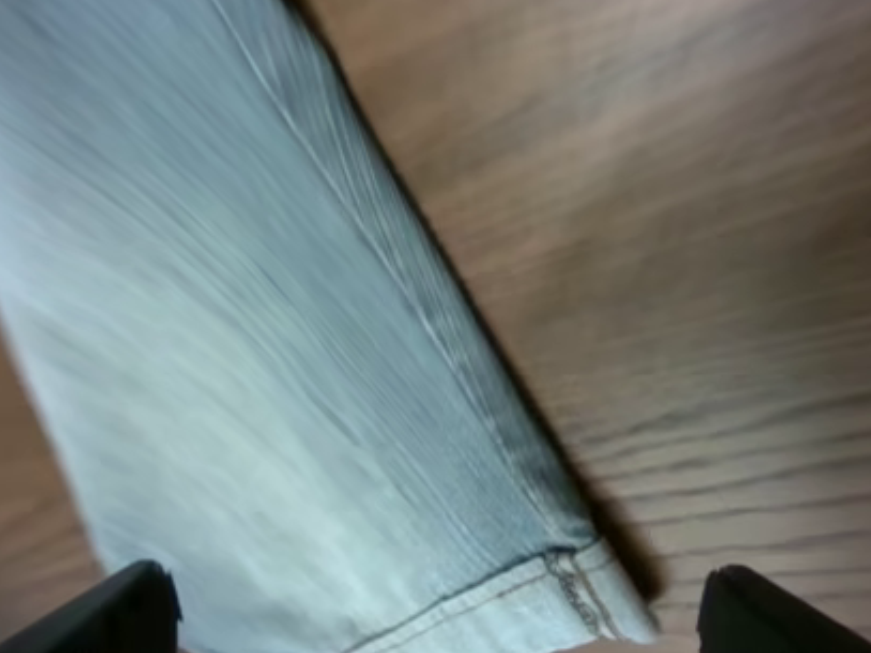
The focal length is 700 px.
The approach-axis offset between the TCP and the pale cuffed hem is 4 in.
To face the pale cuffed hem head-on, the hand should translate 2 in to the right and 4 in down.
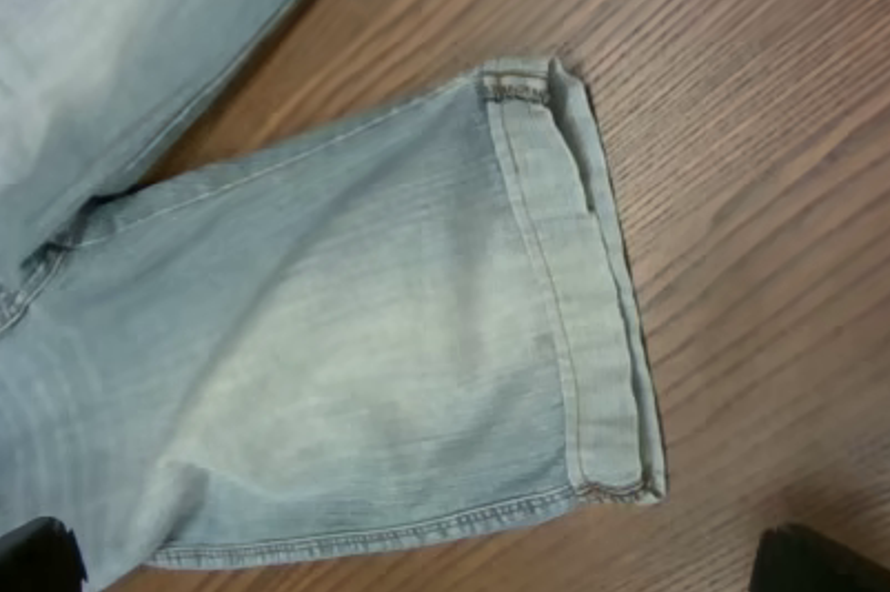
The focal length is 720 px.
The approach-axis offset between the TCP and the denim hem at (x=522, y=511) is 7 in.
